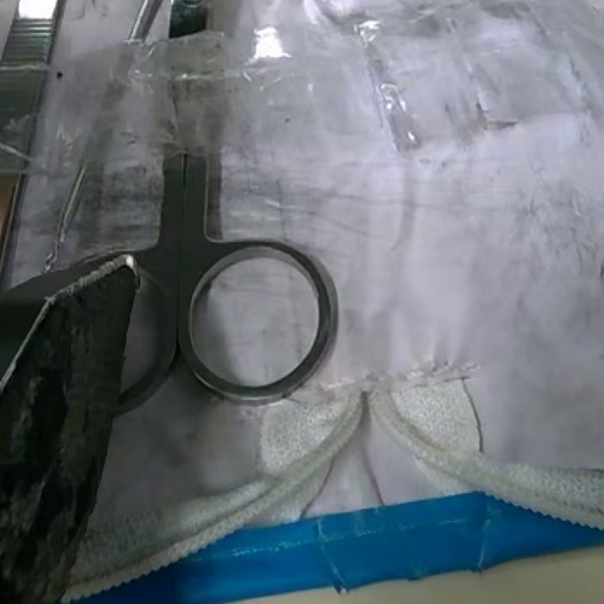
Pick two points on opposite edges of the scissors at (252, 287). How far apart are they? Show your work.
Physical size: about 2.9 cm
Edges: (140, 278), (335, 294)
Apparent size = sqrt((335 - 140)^2 + (294 - 278)^2) = 196 px
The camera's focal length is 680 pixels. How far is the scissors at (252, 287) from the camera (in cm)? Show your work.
Distance = focal length * physical size / apparent size = 680 * 2.9 / 196 = 10.1 cm
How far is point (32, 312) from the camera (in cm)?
7.3
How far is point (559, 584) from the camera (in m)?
0.08
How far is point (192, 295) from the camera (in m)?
0.10
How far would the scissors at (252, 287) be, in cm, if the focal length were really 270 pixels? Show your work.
Distance = focal length * physical size / apparent size = 270 * 2.9 / 196 = 4.0 cm
